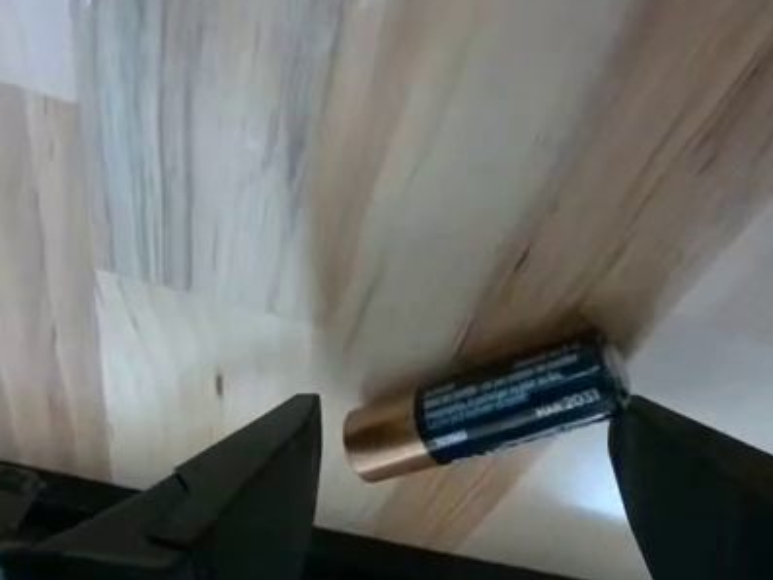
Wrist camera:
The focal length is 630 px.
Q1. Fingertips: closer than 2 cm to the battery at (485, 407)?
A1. Yes.

